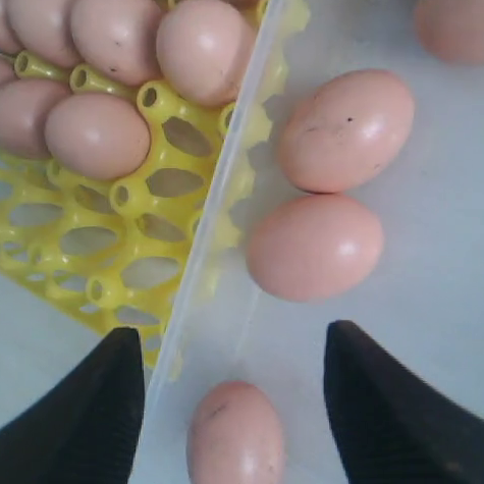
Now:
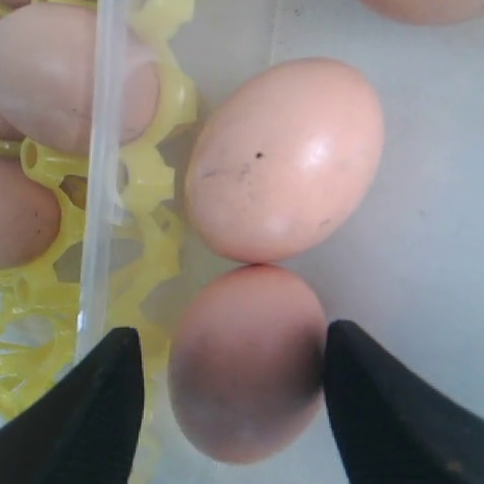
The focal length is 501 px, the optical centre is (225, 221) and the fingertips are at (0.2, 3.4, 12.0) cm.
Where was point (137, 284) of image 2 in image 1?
[230, 198]
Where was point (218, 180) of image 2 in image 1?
[318, 132]
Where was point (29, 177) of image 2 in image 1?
[140, 113]
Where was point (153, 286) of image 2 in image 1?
[236, 201]
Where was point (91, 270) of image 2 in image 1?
[222, 182]
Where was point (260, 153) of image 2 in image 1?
[350, 118]
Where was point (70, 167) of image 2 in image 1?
[179, 111]
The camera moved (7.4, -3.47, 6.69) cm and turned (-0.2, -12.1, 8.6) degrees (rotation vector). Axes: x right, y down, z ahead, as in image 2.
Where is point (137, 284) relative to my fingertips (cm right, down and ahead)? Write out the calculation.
Same point in image 1: (230, 198)
Lens distortion: small
With the camera's turn undone = (230, 198) rotated by (0.2, 12.1, -8.6) degrees = (333, 187)
Shift in x = 333 - 137 = 196 px
Pixels from centre = 333 - 225 = 108 px
Depth = (focal length × move right - pixels from centre × move ahead) / shift = (501 × 7.4 - 108 × 6.69) / 196 = (3707.4 - 722.52) / 196 = 2984.88 / 196 = 15.2 cm
Right of the camera = (x - centre x) × depth / focal length = (137 - 225) × 15.2 / 501 = -2.7 cm
Down from the camera = (y - centre y) × depth / focal length = (284 - 221) × 15.2 / 501 = 1.9 cm
Offset = (right, down, depth) - fingertips = (-2.7, 1.9, 15.2) - (0.2, 3.4, 12.0) = (-2.9, -1.5, 3.2) cm
Is that point where the fingertips would close? no
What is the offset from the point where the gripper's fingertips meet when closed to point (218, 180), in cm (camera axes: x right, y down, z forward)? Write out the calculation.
Same point in image 1: (318, 132)
Lens distortion: small
With the camera's turn undone = (318, 132) rotated by (0.2, 12.1, -8.6) degrees = (417, 103)
Shift in x = 417 - 218 = 199 px
Pixels from centre = 417 - 225 = 192 px
Depth = (focal length × move right - pixels from centre × move ahead) / shift = (501 × 7.4 - 192 × 6.69) / 199 = (3707.4 - 1284.48) / 199 = 2422.92 / 199 = 12.2 cm
Right of the camera = (x - centre x) × depth / focal length = (218 - 225) × 12.2 / 501 = -0.2 cm
Down from the camera = (y - centre y) × depth / focal length = (180 - 221) × 12.2 / 501 = -1.0 cm
Offset = (right, down, depth) - fingertips = (-0.2, -1.0, 12.2) - (0.2, 3.4, 12.0) = (-0.4, -4.4, 0.2) cm
Is that point where the fingertips would close? no
